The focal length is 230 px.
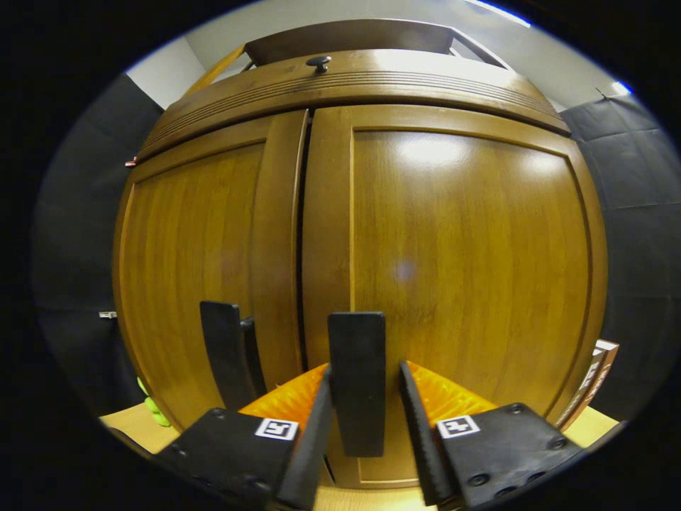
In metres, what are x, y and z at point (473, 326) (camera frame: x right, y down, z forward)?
(0.091, 0.056, 0.130)

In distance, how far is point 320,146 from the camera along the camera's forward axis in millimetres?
156

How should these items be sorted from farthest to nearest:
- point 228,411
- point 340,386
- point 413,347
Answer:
point 413,347 > point 340,386 > point 228,411

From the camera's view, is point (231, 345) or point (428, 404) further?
point (231, 345)

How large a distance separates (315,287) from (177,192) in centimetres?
18.1

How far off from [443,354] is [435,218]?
10.7cm

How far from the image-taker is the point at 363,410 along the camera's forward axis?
0.343 ft

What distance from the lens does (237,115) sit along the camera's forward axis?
6.87 inches

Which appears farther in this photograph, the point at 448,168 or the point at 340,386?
the point at 448,168

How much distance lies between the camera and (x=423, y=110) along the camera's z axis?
14.5 cm

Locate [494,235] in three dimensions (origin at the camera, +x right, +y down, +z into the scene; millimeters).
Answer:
(107, -16, 132)

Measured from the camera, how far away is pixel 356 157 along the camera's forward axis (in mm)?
152

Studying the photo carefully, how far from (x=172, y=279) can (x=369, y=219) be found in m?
0.189

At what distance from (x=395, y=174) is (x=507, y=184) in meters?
0.090

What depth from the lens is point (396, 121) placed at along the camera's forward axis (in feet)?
0.486

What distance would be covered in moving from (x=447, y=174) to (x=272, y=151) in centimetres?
14.0

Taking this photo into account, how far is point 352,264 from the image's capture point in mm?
147

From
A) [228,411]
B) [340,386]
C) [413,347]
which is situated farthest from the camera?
[413,347]

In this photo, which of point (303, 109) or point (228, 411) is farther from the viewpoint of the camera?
point (303, 109)

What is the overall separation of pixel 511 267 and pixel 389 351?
111 mm

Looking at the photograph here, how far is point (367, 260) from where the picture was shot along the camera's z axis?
5.75 inches

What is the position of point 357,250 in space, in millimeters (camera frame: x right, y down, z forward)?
(11, -4, 148)

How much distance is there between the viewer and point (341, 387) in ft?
0.357
